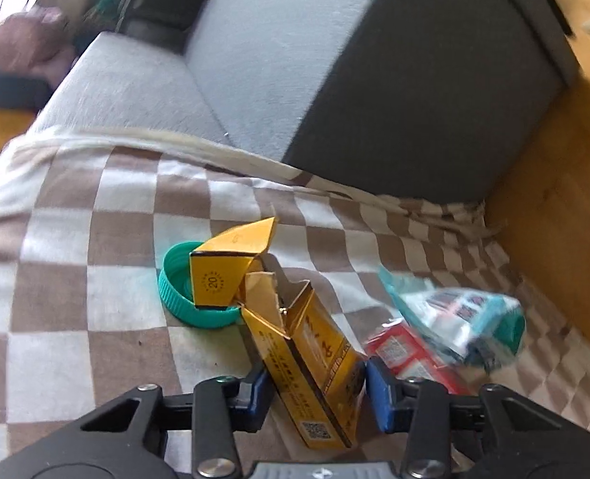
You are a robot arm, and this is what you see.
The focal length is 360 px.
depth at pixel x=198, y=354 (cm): 15
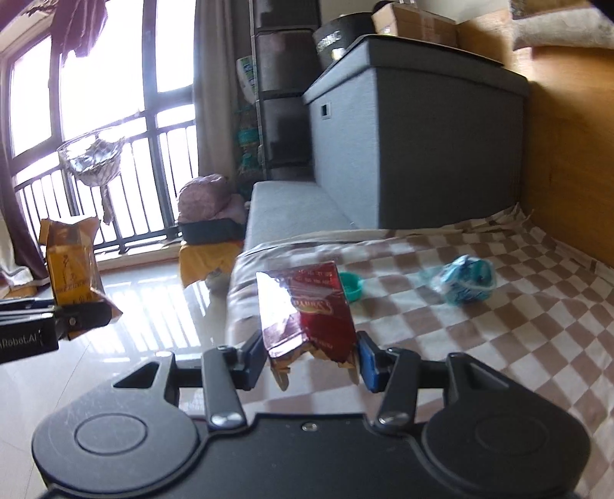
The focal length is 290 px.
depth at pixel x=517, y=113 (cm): 40
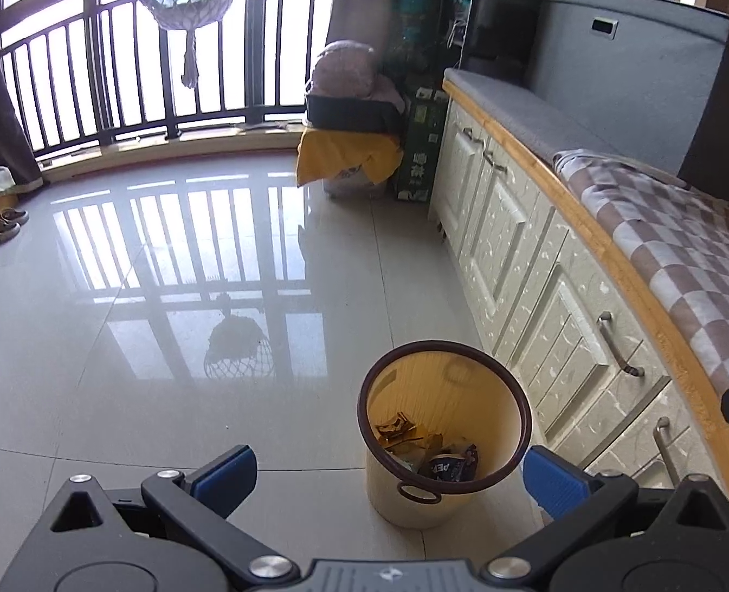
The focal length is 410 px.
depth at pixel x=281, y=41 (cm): 155
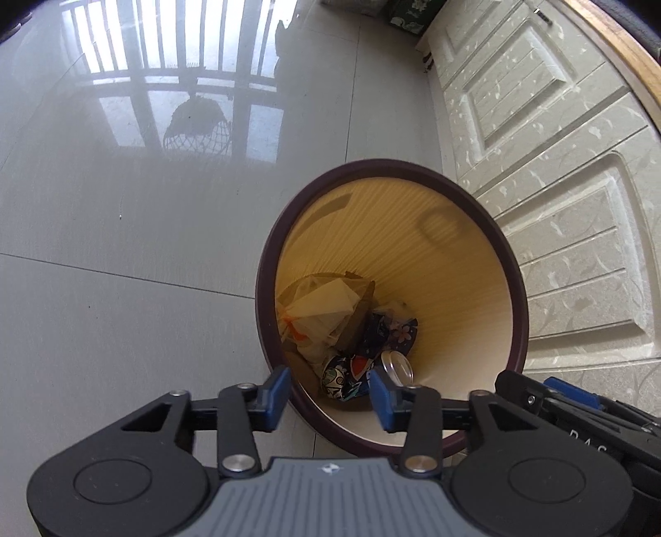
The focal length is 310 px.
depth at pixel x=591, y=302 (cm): 24
